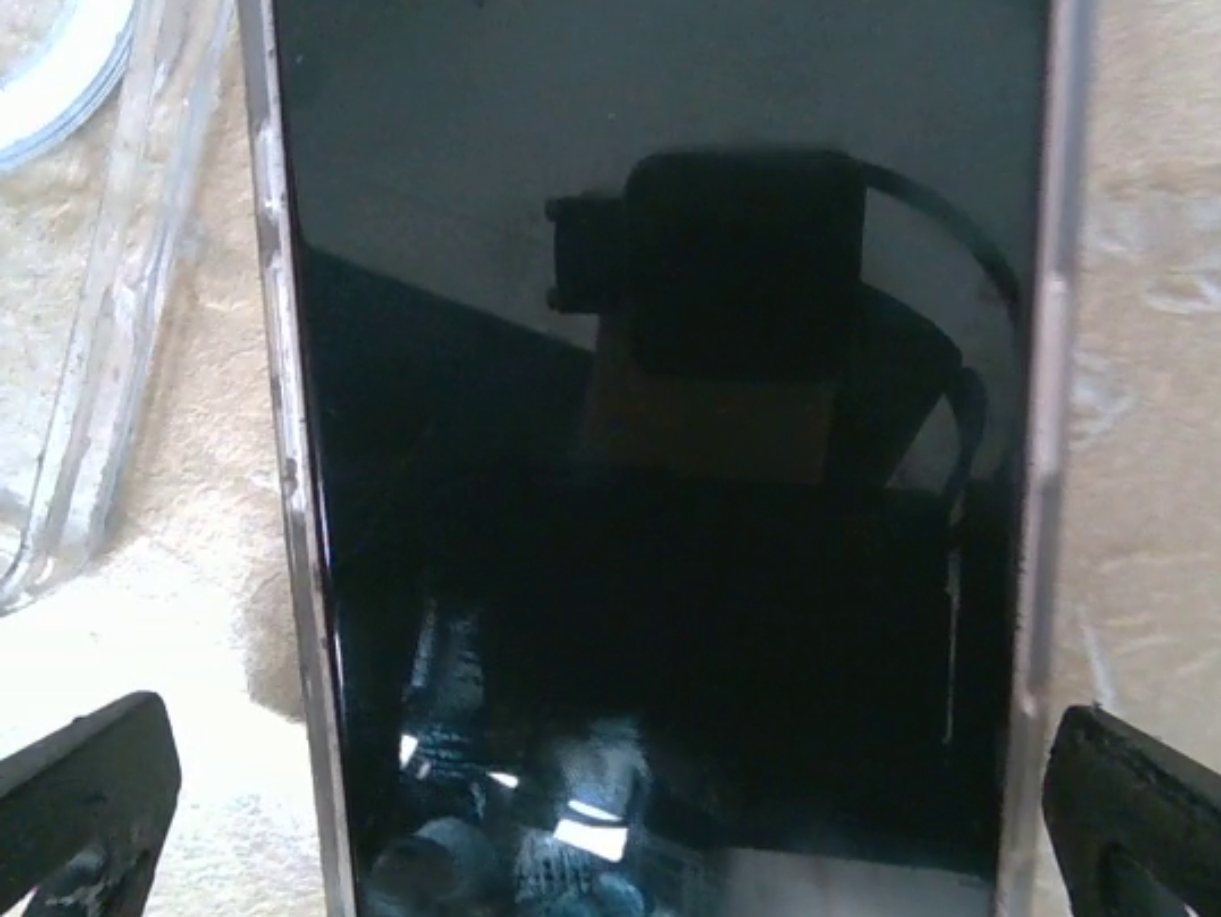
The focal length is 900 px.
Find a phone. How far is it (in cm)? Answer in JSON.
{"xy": [670, 212], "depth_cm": 8.4}
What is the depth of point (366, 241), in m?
0.087
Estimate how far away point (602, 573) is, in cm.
9.1
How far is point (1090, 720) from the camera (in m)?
0.087
